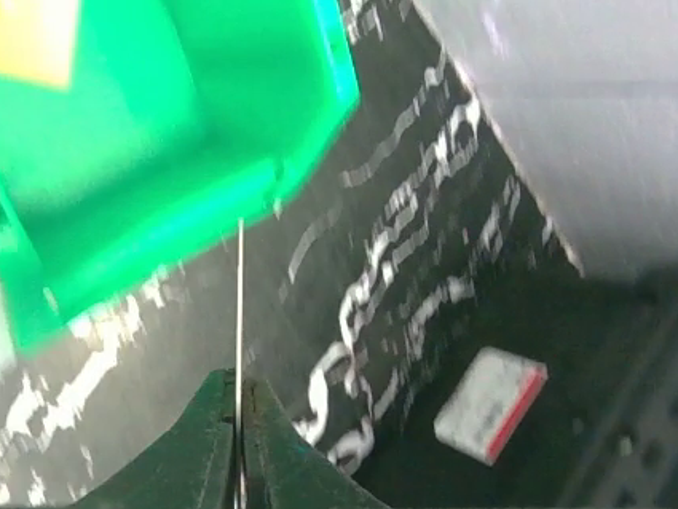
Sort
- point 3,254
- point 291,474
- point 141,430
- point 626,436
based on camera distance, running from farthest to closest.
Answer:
point 626,436
point 141,430
point 3,254
point 291,474

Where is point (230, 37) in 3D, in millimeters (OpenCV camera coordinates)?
(-37, -73, 235)

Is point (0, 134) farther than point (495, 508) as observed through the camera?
No

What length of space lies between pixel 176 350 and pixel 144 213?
7.8 centimetres

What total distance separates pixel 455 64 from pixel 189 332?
0.189 m

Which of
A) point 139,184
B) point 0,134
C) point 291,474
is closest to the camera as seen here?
point 291,474

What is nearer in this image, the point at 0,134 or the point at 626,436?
the point at 0,134

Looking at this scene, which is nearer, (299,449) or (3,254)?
(299,449)

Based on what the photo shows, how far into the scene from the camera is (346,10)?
31.1 cm

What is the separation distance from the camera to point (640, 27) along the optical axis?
0.279 meters

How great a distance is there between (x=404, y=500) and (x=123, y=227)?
211 millimetres

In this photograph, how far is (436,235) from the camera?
0.375 m

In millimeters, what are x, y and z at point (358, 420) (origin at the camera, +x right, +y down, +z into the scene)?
(9, 87, 362)

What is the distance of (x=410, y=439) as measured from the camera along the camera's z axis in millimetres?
373

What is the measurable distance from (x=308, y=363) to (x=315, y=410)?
27mm

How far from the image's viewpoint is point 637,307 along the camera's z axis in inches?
13.77

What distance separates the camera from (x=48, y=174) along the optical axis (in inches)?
9.24

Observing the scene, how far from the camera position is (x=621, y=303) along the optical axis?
35.5 cm

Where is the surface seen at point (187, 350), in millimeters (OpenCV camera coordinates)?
(-65, 41, 286)

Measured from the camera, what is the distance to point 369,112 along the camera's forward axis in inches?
12.98

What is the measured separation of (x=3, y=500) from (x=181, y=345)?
0.302 ft

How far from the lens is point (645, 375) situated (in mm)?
318

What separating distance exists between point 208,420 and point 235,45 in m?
0.158
